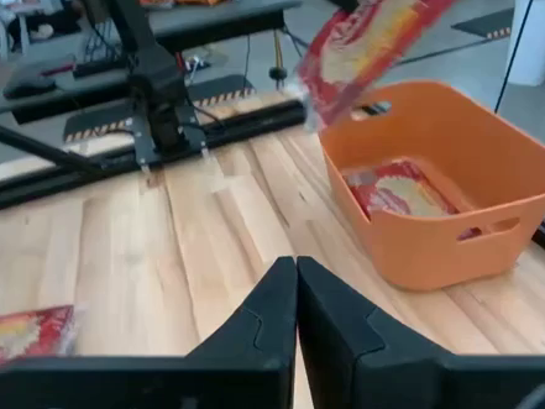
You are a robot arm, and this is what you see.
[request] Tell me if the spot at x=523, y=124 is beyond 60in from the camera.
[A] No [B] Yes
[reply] [B]
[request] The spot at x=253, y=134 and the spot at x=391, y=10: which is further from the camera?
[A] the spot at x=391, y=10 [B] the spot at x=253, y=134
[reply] [B]
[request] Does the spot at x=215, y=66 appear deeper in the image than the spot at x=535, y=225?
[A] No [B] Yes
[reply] [B]
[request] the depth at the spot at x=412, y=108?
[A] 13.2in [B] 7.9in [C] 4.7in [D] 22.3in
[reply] [D]
